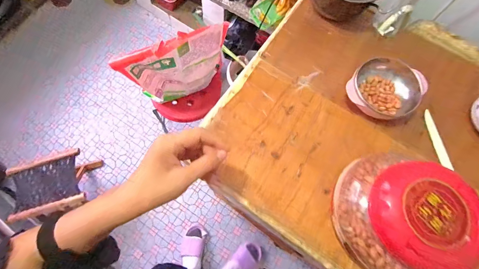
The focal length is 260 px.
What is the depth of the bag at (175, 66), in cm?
88.0
